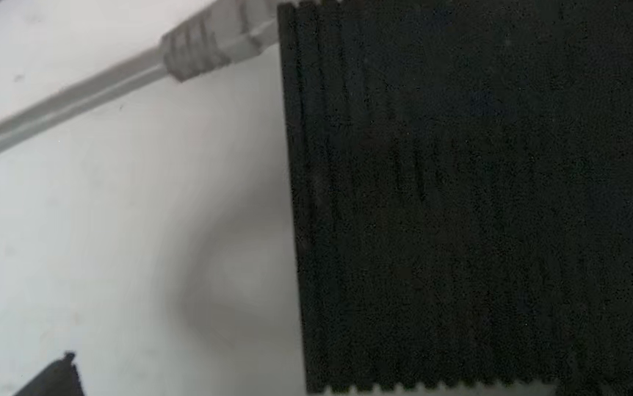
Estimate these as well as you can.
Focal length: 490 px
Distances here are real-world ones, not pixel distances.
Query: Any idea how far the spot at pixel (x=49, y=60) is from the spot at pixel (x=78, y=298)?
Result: approx 0.057 m
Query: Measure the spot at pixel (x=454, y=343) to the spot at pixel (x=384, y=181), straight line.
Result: The distance is about 0.028 m.
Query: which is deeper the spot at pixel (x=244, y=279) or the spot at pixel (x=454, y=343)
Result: The spot at pixel (x=244, y=279), it's more distant.
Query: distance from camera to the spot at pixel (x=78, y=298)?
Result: About 0.129 m.
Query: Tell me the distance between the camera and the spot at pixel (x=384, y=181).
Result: Estimated at 0.089 m.
